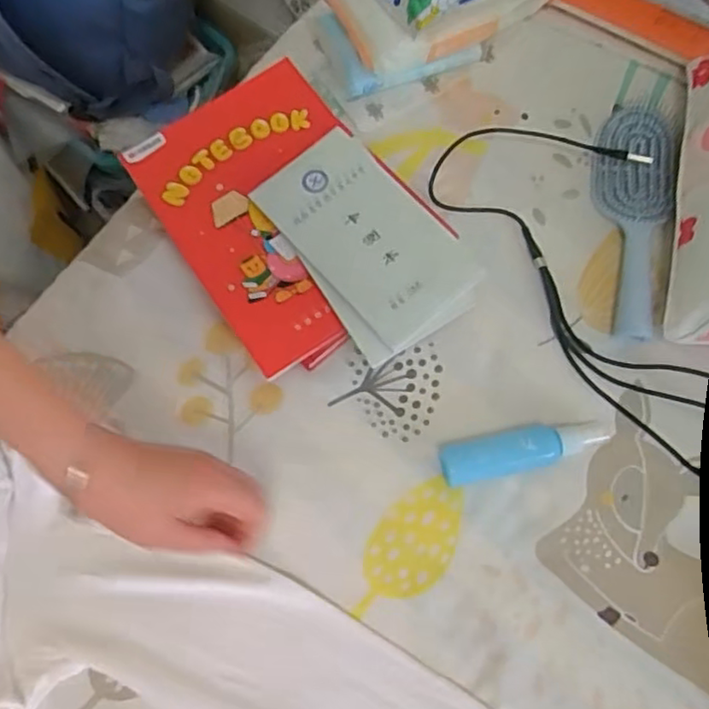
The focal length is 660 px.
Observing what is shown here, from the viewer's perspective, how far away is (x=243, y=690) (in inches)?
18.40

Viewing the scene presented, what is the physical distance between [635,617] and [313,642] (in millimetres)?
234

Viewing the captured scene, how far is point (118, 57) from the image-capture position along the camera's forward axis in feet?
2.664

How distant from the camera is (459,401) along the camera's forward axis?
53.2 cm

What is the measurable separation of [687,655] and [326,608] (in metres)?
0.261

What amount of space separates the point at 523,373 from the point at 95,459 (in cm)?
33.2

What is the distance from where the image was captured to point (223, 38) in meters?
0.932

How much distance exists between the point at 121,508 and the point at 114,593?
0.398 feet

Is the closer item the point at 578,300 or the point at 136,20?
the point at 578,300

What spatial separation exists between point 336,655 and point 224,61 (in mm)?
808

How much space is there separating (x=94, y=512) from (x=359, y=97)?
0.438 m

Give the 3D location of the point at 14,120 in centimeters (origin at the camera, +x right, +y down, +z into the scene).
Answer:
(-47.3, -32.6, 91.2)

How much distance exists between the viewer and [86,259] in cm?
59.4

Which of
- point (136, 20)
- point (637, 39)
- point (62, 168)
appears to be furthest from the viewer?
point (62, 168)

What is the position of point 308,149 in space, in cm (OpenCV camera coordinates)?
(-4.1, -18.3, 58.4)

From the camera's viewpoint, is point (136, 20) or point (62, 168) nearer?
point (136, 20)

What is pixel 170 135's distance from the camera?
605 millimetres

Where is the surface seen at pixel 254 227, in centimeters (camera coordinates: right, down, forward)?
(-8.7, -11.1, 57.2)

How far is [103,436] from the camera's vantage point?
1.326 ft

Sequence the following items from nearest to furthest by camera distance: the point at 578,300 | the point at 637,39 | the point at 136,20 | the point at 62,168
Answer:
the point at 578,300, the point at 637,39, the point at 136,20, the point at 62,168

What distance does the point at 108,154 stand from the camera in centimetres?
90.4

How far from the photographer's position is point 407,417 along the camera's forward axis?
0.530 m

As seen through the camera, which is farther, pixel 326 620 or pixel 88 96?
pixel 88 96
